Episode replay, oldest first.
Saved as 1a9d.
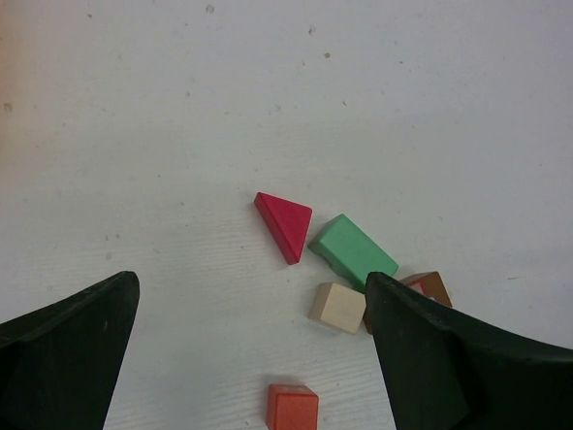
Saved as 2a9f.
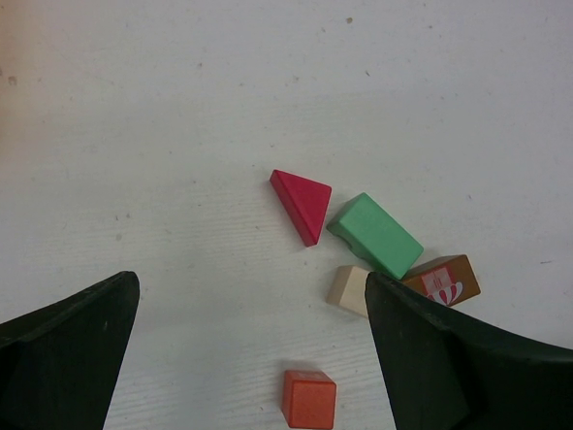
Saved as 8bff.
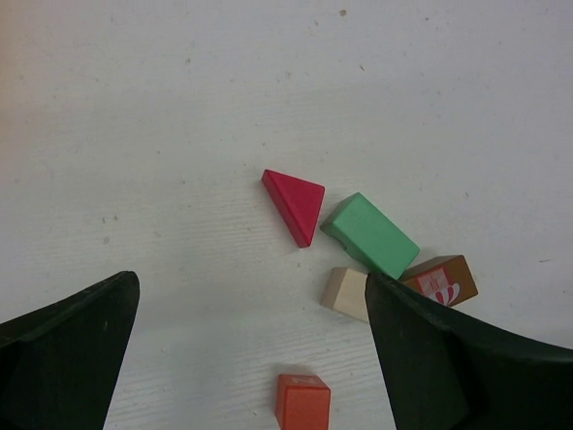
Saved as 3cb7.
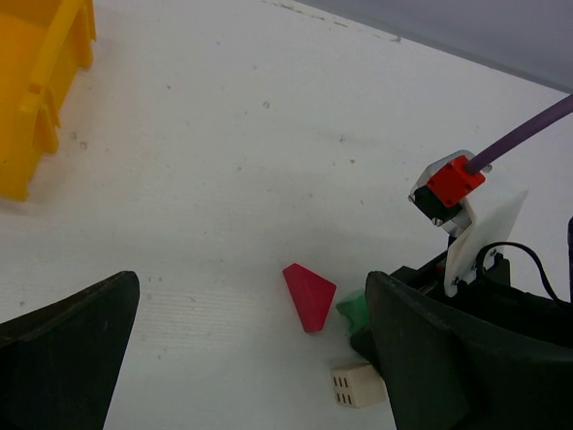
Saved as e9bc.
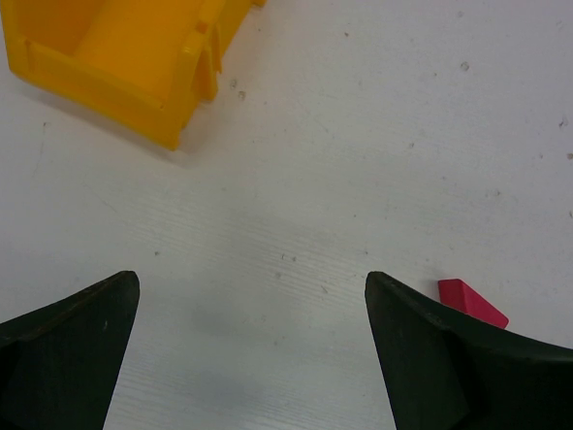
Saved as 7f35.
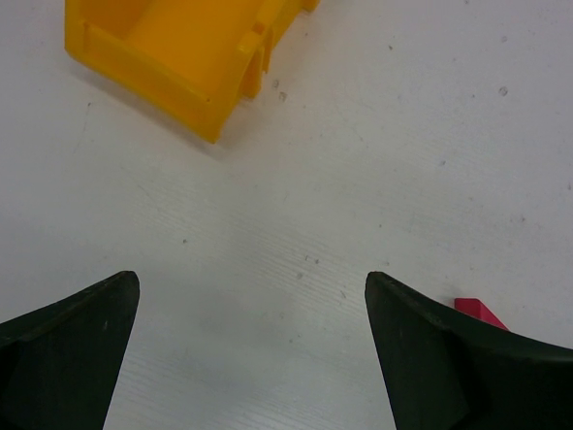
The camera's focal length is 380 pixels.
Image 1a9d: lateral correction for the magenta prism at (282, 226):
right
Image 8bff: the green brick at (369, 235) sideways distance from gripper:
8 centimeters to the right
